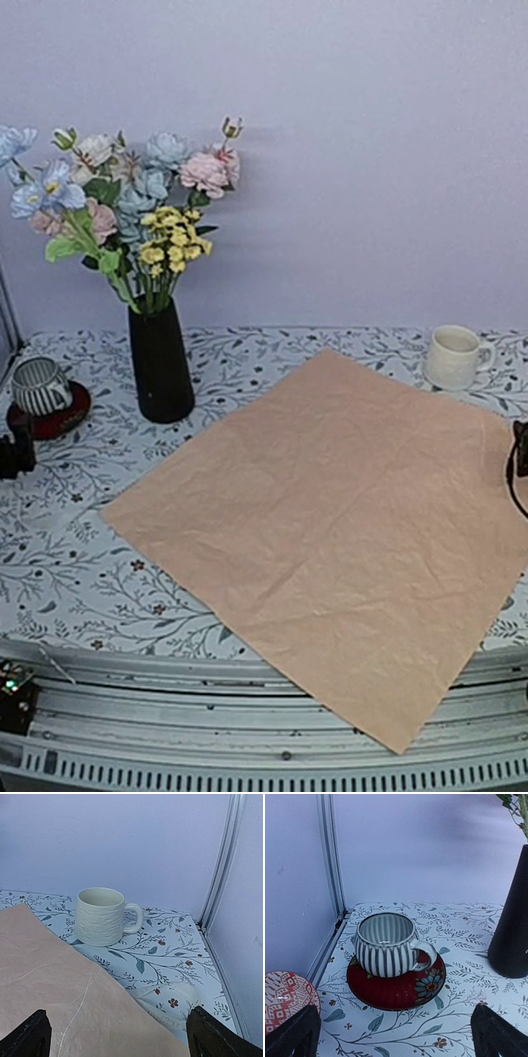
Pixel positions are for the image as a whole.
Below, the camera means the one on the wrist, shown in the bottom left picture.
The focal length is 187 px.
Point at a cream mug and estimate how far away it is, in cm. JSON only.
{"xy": [100, 923], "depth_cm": 32.4}
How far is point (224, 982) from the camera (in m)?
0.357
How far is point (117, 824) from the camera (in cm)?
41.4
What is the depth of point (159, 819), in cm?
39.6
